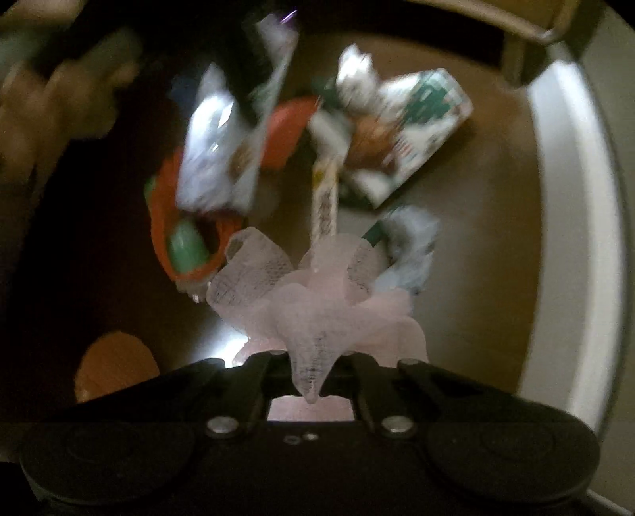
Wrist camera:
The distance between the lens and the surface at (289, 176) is 324 millimeters.
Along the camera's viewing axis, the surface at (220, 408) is 62 millimeters out.
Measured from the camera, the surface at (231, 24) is 113 millimeters away.
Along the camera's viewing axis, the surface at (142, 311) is 312 millimeters out.
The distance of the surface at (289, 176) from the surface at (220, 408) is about 297 millimeters.
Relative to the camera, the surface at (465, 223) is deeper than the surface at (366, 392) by 222 millimeters.
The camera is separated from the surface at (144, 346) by 295 millimeters.
